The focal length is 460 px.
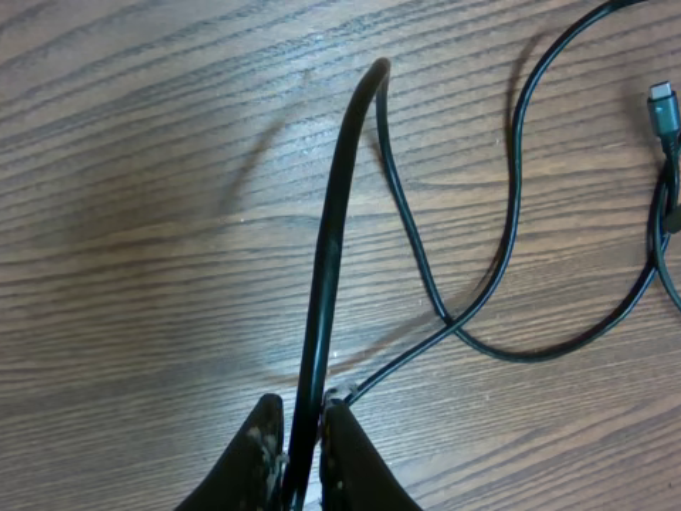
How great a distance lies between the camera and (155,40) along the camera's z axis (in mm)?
194

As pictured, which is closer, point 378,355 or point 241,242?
point 241,242

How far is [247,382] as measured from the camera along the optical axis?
240 millimetres

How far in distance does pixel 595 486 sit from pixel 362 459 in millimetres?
319

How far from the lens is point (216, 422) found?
24.1 centimetres

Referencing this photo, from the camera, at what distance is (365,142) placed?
0.738ft

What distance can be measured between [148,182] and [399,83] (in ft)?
0.418

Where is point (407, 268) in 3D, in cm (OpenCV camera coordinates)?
(3.5, 0.7, 24.5)

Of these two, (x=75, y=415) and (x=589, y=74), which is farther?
(x=589, y=74)

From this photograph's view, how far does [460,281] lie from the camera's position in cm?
25.4

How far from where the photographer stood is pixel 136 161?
204mm

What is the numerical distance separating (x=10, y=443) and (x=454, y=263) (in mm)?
246

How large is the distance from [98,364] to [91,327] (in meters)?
0.020

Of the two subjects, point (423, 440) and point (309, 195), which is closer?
point (309, 195)

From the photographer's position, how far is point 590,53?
241 millimetres

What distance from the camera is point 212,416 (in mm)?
240

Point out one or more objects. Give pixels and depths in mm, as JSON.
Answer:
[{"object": "grey-tipped plug", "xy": [663, 110], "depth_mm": 236}]

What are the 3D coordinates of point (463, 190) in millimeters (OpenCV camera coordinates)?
(63, -33, 243)
